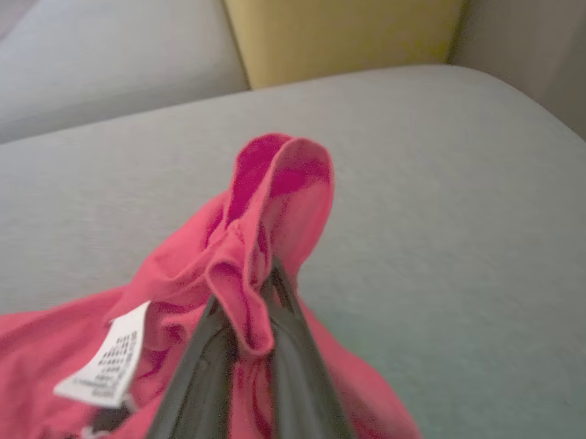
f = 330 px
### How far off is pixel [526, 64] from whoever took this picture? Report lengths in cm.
44.9 cm

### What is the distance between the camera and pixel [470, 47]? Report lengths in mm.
523 mm

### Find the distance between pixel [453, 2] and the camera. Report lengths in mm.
485 mm

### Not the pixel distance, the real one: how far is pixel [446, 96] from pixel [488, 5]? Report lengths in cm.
21.1 cm

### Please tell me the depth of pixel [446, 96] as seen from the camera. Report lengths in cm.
37.6 cm

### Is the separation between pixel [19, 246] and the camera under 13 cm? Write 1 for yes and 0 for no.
0

